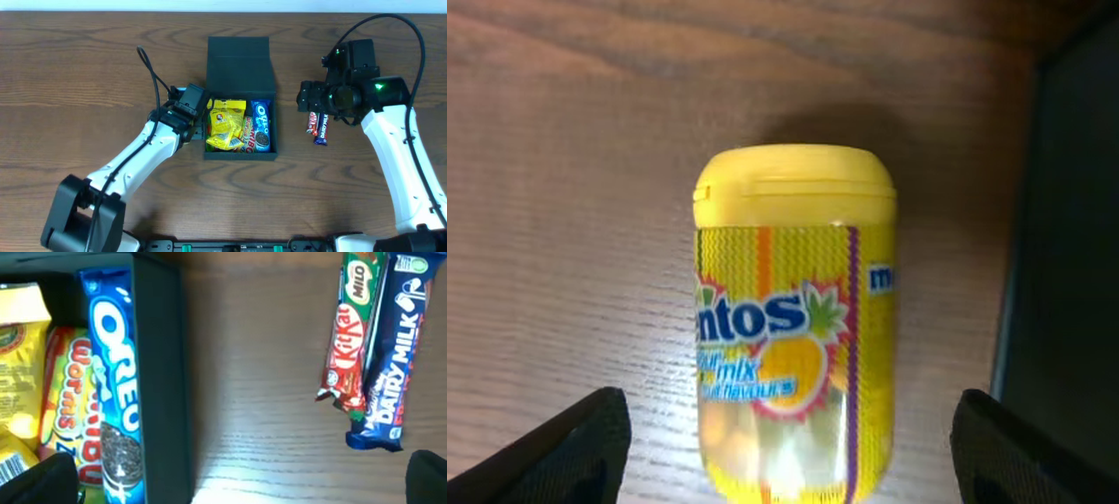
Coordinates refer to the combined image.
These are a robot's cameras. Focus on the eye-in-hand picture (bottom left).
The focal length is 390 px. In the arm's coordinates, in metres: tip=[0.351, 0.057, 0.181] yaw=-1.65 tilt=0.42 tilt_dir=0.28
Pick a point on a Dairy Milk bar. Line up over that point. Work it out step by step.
Dairy Milk bar: pixel (399, 341)
Going straight down, the gripper lands at: (278, 378)
Gap right in the picture ≈ 0.077 m
Gap up in the picture ≈ 0.029 m
Picture right, in the arm's axes = (cos(yaw), sin(yaw)) = (cos(-1.65), sin(-1.65)) = (-0.079, -0.997)
Picture up, in the arm's axes = (-sin(yaw), cos(yaw)) = (0.997, -0.079)
Move = gap right × picture right + gap up × picture up = 0.077 × (-0.079, -0.997) + 0.029 × (0.997, -0.079) = (0.023, -0.079) m
Goal = tip + move = (0.351, 0.057) + (0.023, -0.079) = (0.374, -0.022) m
Distance to move = √(0.023² + (-0.079)²) = 0.082 m
Lined up before moving (within 0.02 m)? 0.082 ≥ 0.02, so no
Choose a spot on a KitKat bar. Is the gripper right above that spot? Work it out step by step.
KitKat bar: pixel (358, 305)
Going straight down, the gripper lands at: (278, 378)
Gap right in the picture ≈ 0.051 m
Gap up in the picture ≈ 0.051 m
Picture right, in the arm's axes = (cos(yaw), sin(yaw)) = (cos(-1.65), sin(-1.65)) = (-0.079, -0.997)
Picture up, in the arm's axes = (-sin(yaw), cos(yaw)) = (0.997, -0.079)
Move = gap right × picture right + gap up × picture up = 0.051 × (-0.079, -0.997) + 0.051 × (0.997, -0.079) = (0.047, -0.055) m
Goal = tip + move = (0.351, 0.057) + (0.047, -0.055) = (0.398, 0.002) m
Distance to move = √(0.047² + (-0.055)²) = 0.072 m
Lined up (within 0.02 m)? 0.072 ≥ 0.02, so no
